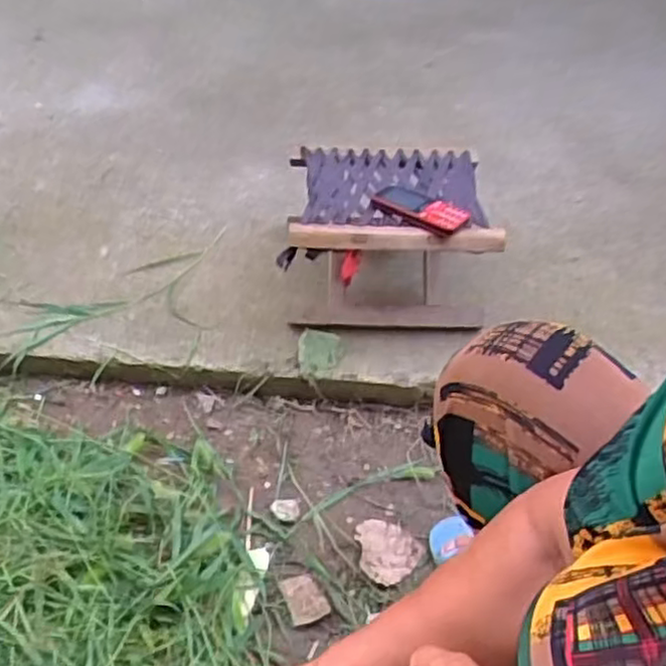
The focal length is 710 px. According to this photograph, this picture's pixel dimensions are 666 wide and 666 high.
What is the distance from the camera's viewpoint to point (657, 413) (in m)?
0.313

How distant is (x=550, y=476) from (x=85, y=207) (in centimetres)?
102.7

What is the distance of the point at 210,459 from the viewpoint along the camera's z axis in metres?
0.918

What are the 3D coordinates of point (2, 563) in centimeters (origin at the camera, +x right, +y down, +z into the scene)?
(-35.6, 24.8, 76.9)

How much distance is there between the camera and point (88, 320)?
1030 millimetres

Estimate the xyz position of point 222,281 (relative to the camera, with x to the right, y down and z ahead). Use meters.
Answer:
(-0.170, -0.080, 1.098)

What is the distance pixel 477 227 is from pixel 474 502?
50.5cm

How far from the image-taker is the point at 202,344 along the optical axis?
1.002 metres

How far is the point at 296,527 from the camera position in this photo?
2.813ft

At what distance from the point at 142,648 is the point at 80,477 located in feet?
0.685

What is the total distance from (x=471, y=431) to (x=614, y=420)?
0.092 m

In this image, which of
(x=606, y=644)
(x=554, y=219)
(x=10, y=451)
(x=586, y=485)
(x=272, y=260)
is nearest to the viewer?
(x=606, y=644)

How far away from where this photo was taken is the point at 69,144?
1426 mm

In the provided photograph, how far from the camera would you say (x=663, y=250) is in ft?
3.935

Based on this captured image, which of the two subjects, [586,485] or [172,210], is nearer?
[586,485]

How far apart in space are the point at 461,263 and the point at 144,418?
1.747 ft

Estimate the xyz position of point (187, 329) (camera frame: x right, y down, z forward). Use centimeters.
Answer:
(-20.9, -0.5, 102.3)

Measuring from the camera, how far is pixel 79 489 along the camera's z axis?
2.763ft

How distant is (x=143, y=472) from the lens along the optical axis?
2.898ft

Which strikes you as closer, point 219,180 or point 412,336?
point 412,336

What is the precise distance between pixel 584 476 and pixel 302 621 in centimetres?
49.4

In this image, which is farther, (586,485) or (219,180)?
(219,180)

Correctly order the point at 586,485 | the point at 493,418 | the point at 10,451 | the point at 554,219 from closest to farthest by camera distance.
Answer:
the point at 586,485
the point at 493,418
the point at 10,451
the point at 554,219
